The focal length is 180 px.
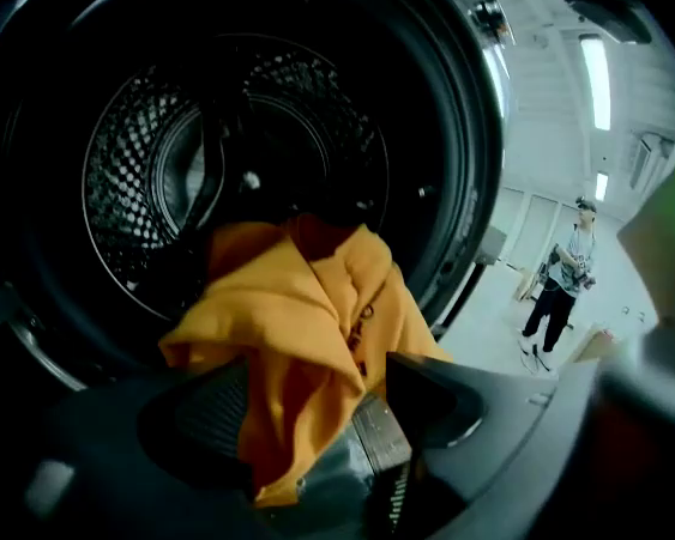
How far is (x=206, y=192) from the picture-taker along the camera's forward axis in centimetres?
38.0

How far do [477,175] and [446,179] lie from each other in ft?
0.17

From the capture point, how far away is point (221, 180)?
0.38 metres

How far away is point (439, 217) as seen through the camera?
5.94 inches

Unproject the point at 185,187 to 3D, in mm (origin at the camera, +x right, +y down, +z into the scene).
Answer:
(-390, -216, 352)

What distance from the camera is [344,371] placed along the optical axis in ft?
0.34

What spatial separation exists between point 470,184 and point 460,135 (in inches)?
1.97

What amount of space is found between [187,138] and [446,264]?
594 mm

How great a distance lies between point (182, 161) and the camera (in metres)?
0.32

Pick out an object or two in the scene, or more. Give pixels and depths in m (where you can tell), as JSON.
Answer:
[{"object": "steel drum", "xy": [184, 168], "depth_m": 0.329}, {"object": "person", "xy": [562, 278]}, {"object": "garment", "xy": [303, 314]}]

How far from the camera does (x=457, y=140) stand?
0.12 meters

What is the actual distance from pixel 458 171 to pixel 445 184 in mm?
21

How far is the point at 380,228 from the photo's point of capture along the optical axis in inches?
9.31

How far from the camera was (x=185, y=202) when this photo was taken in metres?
0.37

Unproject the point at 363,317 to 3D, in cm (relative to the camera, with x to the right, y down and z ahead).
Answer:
(1.9, 3.4, 12.5)
